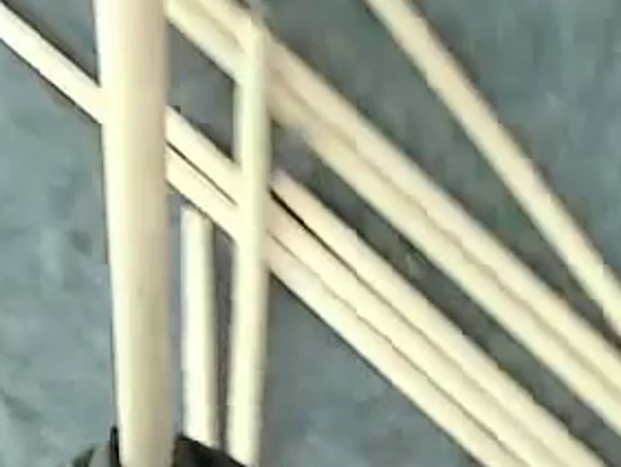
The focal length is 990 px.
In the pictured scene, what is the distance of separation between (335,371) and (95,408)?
0.174ft

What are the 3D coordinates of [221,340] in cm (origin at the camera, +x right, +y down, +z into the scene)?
(-1.9, 2.3, 21.2)

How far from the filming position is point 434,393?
21.4 centimetres

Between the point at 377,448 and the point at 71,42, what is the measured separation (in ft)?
0.355

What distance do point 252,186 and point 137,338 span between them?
0.098 meters

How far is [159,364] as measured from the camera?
113 millimetres

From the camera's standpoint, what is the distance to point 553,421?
0.216 m

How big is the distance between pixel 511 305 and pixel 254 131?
0.065m

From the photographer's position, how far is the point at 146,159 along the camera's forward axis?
103 millimetres

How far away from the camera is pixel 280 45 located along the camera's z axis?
20.7cm

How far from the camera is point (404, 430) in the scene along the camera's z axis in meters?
0.217

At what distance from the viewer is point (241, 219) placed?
0.207 m

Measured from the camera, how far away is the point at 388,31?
21.0cm

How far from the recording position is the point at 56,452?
212 millimetres

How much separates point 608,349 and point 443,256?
1.57 inches

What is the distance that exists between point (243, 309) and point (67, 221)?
0.042m

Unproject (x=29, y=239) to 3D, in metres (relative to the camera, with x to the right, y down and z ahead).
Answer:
(-0.060, 0.001, 0.208)

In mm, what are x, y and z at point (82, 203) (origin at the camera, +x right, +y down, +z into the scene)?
(-48, -6, 208)
